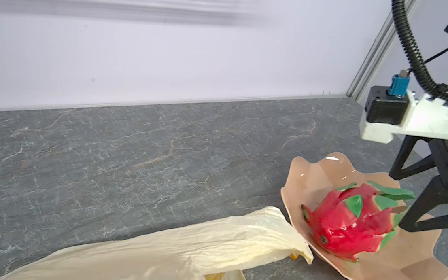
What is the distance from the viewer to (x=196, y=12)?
623 millimetres

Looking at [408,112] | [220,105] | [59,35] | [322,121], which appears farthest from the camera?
[322,121]

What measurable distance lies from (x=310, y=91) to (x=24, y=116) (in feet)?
2.510

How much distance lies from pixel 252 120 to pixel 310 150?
151mm

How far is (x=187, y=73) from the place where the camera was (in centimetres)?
68.9

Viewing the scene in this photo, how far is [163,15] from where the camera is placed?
596 mm

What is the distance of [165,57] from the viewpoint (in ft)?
2.111

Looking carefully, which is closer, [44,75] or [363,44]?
[44,75]

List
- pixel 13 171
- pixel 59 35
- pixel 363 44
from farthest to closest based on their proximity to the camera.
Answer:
pixel 363 44 → pixel 59 35 → pixel 13 171

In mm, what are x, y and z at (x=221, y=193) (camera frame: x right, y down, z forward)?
(-6, 92, 493)

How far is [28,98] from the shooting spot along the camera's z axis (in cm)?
56.0

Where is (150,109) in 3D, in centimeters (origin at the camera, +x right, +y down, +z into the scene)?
(-17.3, -6.5, 64.0)

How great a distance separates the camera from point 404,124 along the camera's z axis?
293mm

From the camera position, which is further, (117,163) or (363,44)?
(363,44)

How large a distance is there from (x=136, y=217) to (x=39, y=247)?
13.8cm

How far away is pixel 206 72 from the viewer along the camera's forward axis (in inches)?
27.87

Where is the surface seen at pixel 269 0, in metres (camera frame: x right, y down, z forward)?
(0.099, -0.293, 0.680)

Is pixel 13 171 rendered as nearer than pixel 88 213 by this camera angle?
No

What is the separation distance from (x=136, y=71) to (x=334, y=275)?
547mm

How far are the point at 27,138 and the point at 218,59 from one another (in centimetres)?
45.5

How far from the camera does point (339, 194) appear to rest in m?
0.415

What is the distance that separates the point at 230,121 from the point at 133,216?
340mm

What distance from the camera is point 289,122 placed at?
73.0cm
